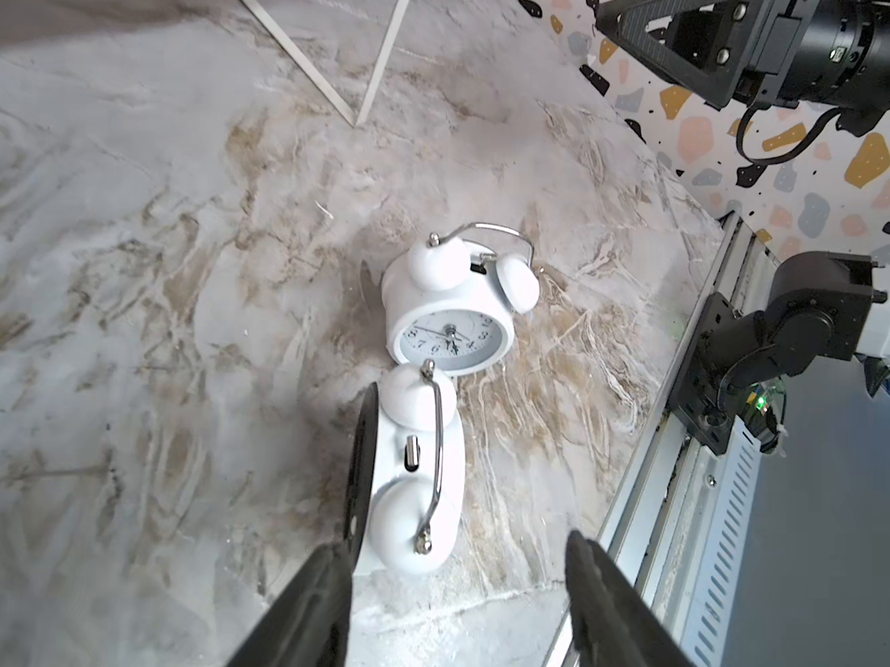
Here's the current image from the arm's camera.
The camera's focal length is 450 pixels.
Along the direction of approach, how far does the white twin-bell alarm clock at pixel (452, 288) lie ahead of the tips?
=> 16.6 cm
